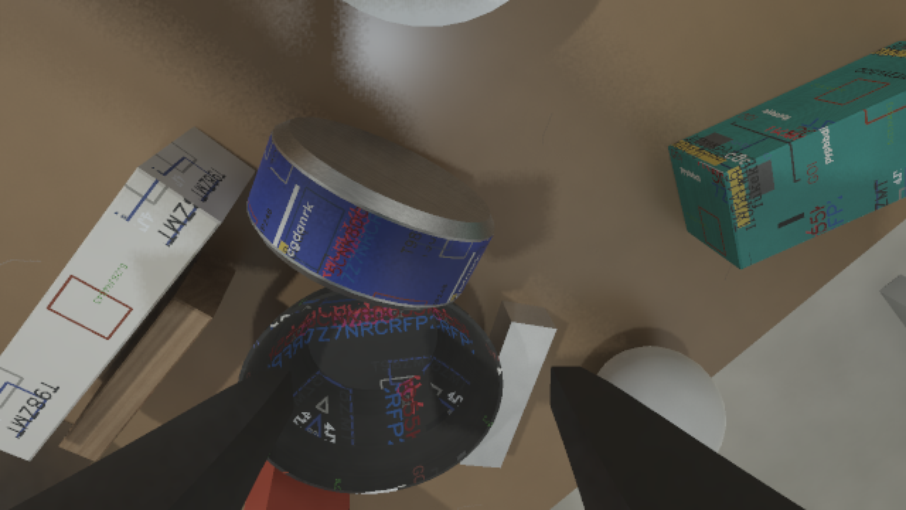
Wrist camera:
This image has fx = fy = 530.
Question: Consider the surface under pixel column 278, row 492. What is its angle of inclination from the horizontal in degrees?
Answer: 89 degrees

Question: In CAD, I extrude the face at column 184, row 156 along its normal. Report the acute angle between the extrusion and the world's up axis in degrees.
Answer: 90 degrees

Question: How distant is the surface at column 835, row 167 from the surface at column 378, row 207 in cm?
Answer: 18.9 centimetres

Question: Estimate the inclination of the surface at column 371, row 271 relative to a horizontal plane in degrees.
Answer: 1 degree

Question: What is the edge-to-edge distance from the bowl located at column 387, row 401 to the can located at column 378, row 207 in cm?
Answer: 0.4 centimetres

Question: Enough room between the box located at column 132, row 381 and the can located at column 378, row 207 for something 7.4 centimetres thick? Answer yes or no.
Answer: no

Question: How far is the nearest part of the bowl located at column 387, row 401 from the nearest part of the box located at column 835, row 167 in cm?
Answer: 11.1 centimetres

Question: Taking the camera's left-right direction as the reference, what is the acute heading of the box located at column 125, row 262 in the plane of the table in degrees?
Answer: 47 degrees

